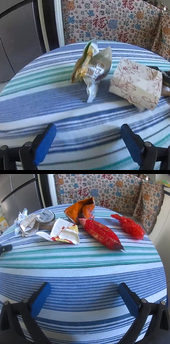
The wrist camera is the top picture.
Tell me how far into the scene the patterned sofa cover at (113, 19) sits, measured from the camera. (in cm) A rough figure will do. 67
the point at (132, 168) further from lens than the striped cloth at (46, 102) No
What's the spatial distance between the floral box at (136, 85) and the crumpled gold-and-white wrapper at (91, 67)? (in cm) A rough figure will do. 7
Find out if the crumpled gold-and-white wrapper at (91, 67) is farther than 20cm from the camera No
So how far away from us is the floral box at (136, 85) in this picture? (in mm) 120
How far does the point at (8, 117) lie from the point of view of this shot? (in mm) 121
